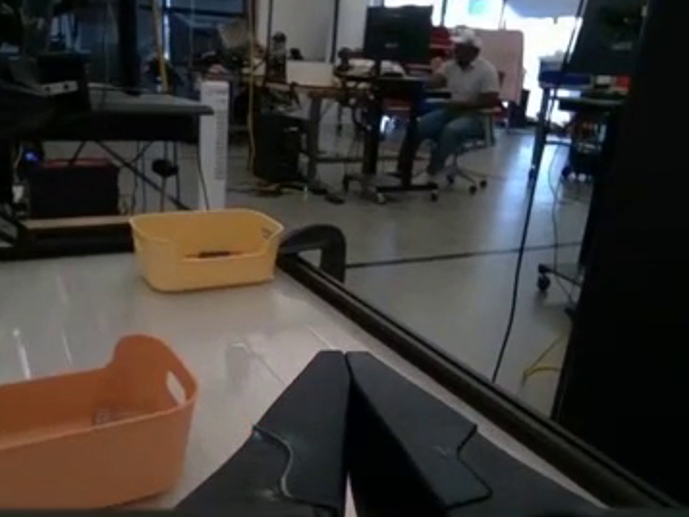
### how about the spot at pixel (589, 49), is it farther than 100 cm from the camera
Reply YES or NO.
YES.

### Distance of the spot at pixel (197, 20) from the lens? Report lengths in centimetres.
About 514.4 cm.

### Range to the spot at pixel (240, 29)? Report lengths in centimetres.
About 511.5 cm.

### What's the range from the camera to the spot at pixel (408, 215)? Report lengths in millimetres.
About 4593 mm.

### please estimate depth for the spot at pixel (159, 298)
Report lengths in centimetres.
About 61.6 cm.

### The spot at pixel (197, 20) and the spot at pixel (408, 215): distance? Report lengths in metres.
About 2.426 m.

